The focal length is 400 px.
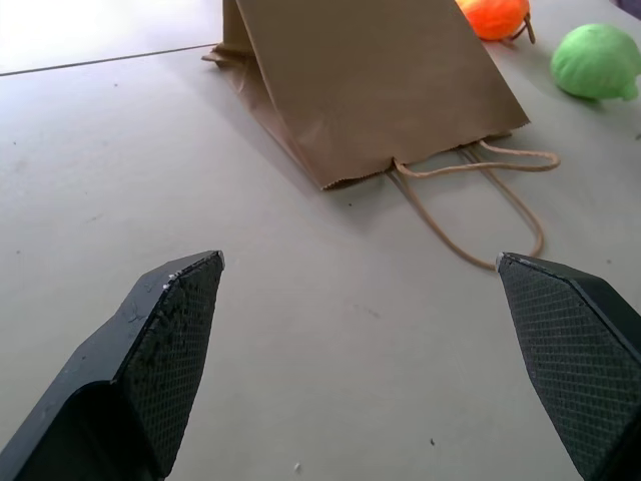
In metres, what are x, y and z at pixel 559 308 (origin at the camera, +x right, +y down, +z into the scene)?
(0.047, 0.013, 0.076)

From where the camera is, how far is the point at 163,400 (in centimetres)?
6.7

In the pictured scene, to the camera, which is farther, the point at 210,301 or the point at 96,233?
the point at 96,233

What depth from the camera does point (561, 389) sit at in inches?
2.93

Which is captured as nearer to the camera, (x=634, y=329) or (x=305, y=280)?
(x=634, y=329)

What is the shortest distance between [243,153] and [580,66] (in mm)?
333

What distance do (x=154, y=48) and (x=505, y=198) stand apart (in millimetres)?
281

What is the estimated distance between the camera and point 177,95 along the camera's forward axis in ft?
0.888

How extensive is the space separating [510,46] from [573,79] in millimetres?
91

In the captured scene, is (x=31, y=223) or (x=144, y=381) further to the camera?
(x=31, y=223)

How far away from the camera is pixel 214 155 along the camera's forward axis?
0.244 m

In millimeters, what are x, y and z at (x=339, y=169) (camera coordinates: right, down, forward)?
(12, -42, 241)

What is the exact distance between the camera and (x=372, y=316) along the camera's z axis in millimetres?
196

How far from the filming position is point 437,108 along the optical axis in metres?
0.287

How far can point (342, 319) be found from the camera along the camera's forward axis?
19.1 centimetres

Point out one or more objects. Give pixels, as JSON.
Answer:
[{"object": "paper bag", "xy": [371, 81]}]

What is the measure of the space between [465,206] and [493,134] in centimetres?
9.8

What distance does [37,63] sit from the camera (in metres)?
0.261
